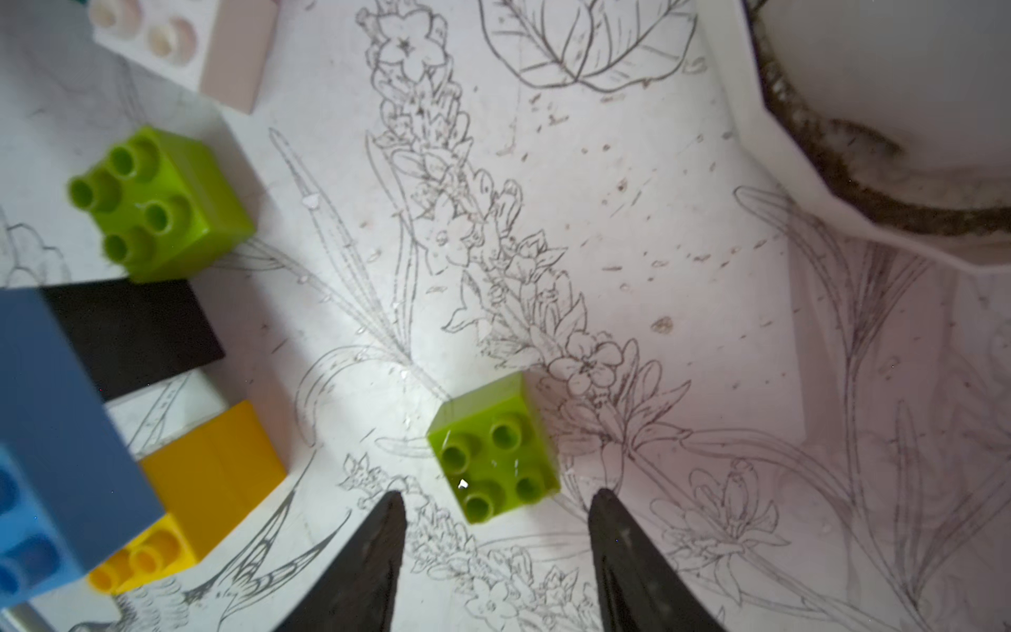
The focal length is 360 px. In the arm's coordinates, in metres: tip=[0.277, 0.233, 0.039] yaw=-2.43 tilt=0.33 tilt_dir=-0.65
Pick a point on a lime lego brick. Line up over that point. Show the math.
Lime lego brick: pixel (489, 440)
Going straight down, the gripper lands at: (501, 488)
Gap right in the picture ≈ -0.004 m
Gap up in the picture ≈ 0.015 m
Picture right, in the arm's axes = (cos(yaw), sin(yaw)) = (cos(-2.43), sin(-2.43)) = (-0.757, -0.653)
Picture up, in the arm's axes = (-sin(yaw), cos(yaw)) = (0.653, -0.757)
Move = gap right × picture right + gap up × picture up = -0.004 × (-0.757, -0.653) + 0.015 × (0.653, -0.757) = (0.013, -0.009) m
Target = tip + move = (0.277, 0.233) + (0.013, -0.009) = (0.290, 0.224) m
Length of the move = √(0.013² + (-0.009)²) = 0.016 m
Lined up to begin with (within 0.02 m)? 0.016 < 0.02, so yes
